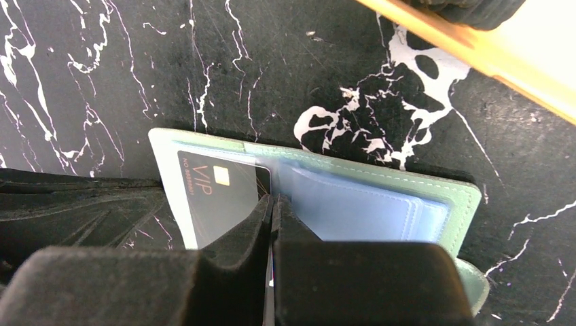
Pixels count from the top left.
Operator: the black credit card or the sage-green fold-over card holder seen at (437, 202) closer to fingers
Robot: Nearer: the black credit card
